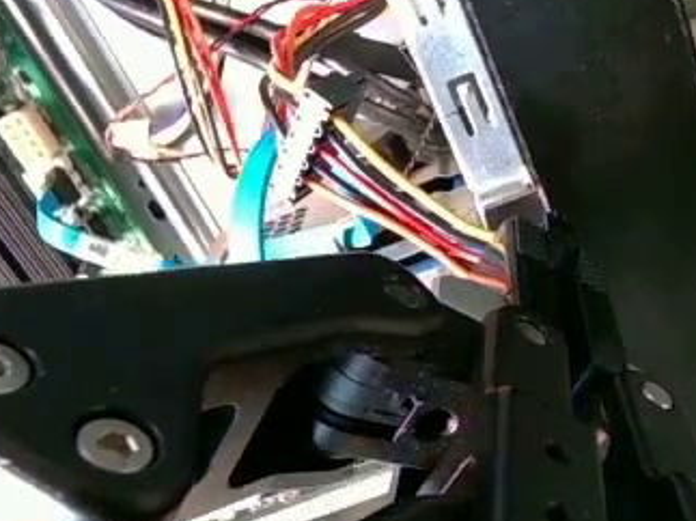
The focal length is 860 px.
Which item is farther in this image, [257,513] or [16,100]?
[16,100]

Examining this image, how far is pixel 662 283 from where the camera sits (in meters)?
0.17

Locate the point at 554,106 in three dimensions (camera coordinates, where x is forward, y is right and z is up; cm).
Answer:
(15.5, 3.8, 2.8)

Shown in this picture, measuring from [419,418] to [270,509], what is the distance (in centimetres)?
13.0

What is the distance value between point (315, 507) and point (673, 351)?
0.10 m

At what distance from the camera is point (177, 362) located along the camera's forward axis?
88mm

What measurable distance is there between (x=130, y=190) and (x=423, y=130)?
134mm

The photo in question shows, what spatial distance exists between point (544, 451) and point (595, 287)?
0.214ft

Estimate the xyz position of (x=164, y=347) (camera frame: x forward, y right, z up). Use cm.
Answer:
(8.9, -1.8, -0.9)

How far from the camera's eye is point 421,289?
4.74 inches

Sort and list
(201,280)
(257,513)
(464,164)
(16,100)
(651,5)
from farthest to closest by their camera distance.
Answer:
(16,100) > (257,513) > (464,164) > (651,5) > (201,280)

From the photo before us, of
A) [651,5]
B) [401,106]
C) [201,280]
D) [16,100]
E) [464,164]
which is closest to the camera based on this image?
[201,280]

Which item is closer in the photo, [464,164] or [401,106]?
[464,164]

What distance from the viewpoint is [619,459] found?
111 mm

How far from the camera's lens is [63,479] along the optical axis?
71mm

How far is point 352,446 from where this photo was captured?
0.11 m

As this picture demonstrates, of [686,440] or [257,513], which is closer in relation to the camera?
[686,440]

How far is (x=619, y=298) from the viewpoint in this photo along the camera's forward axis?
16.9 centimetres

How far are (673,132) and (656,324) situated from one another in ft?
0.13

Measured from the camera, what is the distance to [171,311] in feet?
0.31

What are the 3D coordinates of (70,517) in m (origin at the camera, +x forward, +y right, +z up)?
(0.070, -0.022, -0.021)

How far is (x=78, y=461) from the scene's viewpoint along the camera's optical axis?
0.07 metres
